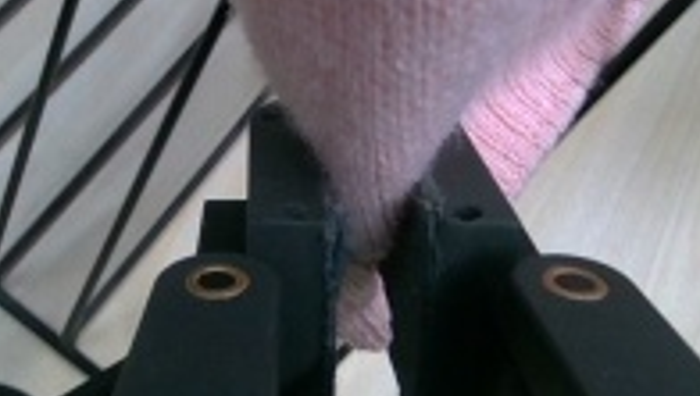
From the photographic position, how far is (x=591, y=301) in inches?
2.93

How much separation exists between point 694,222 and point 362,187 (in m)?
0.260

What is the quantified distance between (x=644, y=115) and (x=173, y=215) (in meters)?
0.193

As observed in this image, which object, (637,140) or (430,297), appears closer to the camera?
(430,297)

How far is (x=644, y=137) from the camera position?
12.65 inches

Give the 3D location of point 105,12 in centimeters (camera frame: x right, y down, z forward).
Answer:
(-9.3, -7.0, 28.2)

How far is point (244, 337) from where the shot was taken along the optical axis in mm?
67

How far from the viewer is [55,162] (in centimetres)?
26.3

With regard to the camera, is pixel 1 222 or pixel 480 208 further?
pixel 1 222

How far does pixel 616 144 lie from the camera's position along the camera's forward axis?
1.041 feet

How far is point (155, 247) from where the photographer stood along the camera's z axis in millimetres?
262

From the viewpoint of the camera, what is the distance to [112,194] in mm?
264

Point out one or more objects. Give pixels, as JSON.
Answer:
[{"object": "wire rack", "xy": [41, 41]}]

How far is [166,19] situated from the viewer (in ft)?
0.941

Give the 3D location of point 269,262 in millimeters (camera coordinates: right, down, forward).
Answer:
(-9, 7, 82)

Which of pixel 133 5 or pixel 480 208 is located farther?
pixel 133 5

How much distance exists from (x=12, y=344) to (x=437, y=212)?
0.659ft
